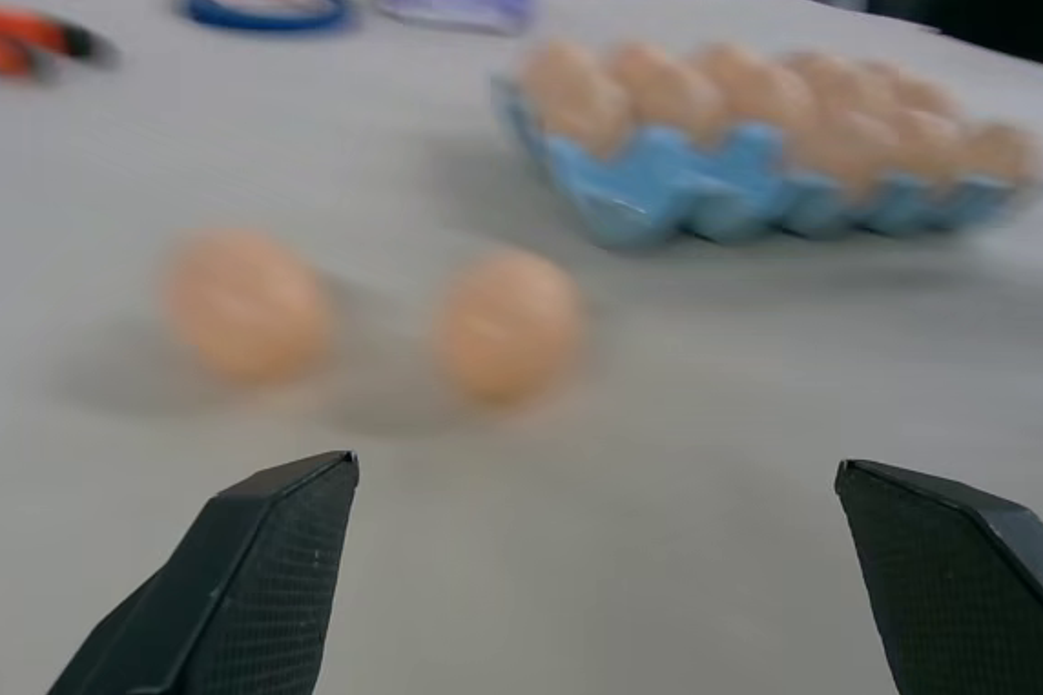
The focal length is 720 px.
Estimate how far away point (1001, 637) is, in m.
0.068
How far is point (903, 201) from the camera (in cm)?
30.1
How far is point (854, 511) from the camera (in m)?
0.101
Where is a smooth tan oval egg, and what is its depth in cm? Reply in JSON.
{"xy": [509, 323], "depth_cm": 18.2}
